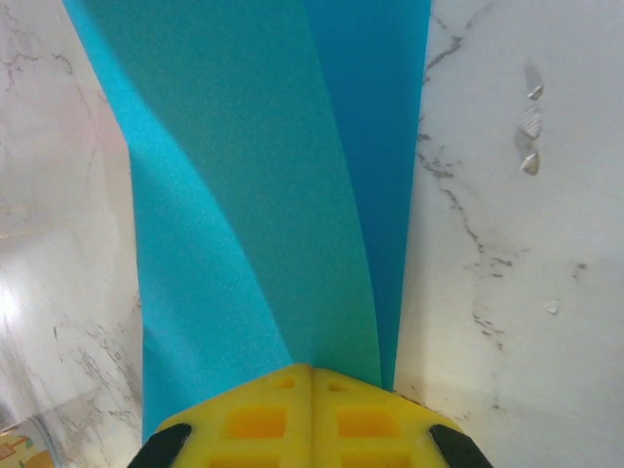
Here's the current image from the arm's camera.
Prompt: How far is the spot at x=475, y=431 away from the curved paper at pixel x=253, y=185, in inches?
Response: 2.7 in

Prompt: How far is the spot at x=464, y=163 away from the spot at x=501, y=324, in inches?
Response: 1.1 in

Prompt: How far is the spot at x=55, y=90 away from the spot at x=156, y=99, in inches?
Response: 2.9 in

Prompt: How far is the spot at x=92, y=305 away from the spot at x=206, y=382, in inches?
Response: 3.3 in

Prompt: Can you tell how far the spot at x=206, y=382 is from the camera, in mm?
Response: 124 mm

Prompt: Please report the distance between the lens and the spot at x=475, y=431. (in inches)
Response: 2.8 in

